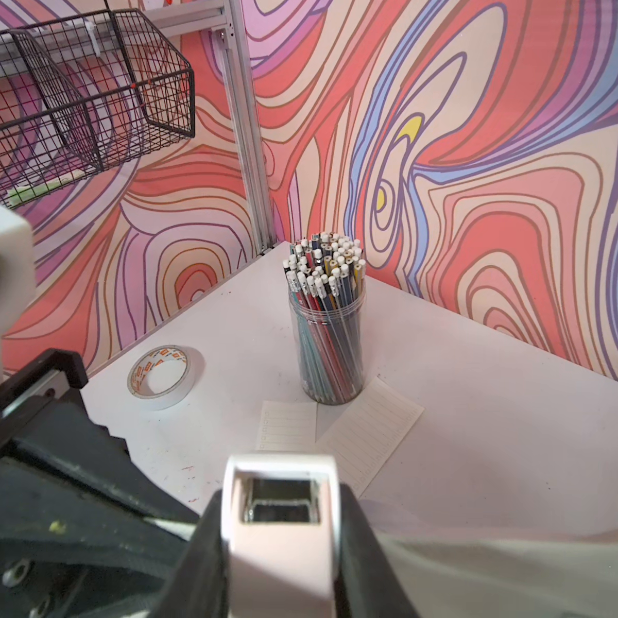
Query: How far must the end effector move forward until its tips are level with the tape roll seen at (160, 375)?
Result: In the gripper's forward direction, the gap from the tips to the tape roll seen at (160, 375) measures 34.0 cm.
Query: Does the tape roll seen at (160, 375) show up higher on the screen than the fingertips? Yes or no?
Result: Yes.
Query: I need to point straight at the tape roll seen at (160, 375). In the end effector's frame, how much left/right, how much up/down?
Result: Aligning the claw with the tape roll seen at (160, 375) in the gripper frame takes 18.2 cm left and 21.4 cm down.
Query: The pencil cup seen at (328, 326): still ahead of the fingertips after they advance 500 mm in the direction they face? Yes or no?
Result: no
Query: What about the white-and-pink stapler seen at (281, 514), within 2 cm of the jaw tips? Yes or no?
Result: yes
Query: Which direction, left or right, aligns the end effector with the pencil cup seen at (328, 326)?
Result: To line up with the pencil cup seen at (328, 326), the gripper must shift right.
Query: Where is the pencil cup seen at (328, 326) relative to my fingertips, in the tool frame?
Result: In the end effector's own frame, reaching the pencil cup seen at (328, 326) takes a move of 4.2 cm right, 8.7 cm down and 25.0 cm forward.
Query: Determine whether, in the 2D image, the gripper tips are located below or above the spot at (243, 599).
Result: In the 2D image, the gripper tips are above the spot at (243, 599).
